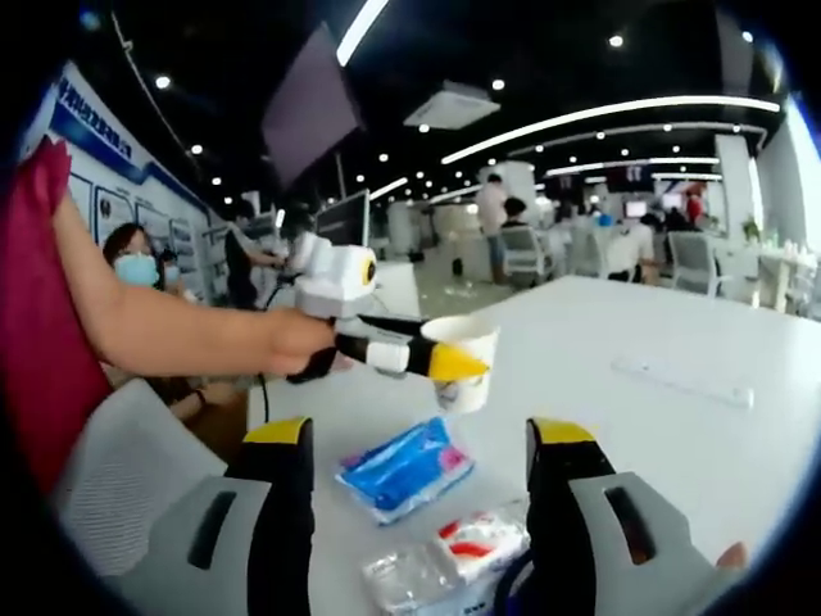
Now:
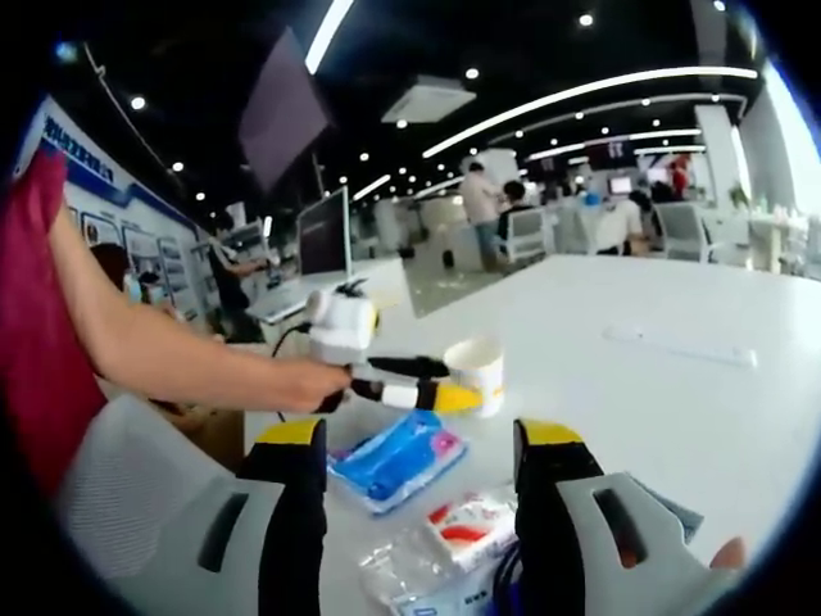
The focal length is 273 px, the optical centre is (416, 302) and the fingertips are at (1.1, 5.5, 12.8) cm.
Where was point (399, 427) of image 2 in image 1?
[409, 442]
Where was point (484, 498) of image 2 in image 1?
[492, 517]
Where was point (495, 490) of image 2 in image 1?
[503, 509]
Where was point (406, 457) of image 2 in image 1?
[413, 470]
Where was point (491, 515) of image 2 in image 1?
[498, 533]
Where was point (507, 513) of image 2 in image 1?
[513, 533]
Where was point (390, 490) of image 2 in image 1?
[396, 501]
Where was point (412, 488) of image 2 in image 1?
[418, 501]
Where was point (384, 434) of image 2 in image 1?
[394, 447]
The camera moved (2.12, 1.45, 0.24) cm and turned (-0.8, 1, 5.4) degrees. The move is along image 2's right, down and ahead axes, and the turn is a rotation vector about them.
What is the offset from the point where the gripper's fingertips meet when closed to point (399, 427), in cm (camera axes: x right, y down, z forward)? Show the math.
In image 1: (409, 442)
Lens distortion: too large to triangulate
Depth ≈ 27.1 cm
Right of the camera ≈ -1.8 cm
Down from the camera ≈ 13.5 cm
From the fingertips = (right, down, depth) - fingertips = (-1.8, 13.5, 27.1) - (1.1, 5.5, 12.8) = (-2.9, 8.0, 14.3) cm
Between the fingers? no
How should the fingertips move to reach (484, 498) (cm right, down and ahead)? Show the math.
In image 1: (492, 517)
Lens distortion: too large to triangulate
Depth ≈ 15.3 cm
Right of the camera ≈ 4.8 cm
Down from the camera ≈ 14.0 cm
From the fingertips = (right, down, depth) - fingertips = (4.8, 14.0, 15.3) - (1.1, 5.5, 12.8) = (3.7, 8.5, 2.5) cm
Between the fingers? no
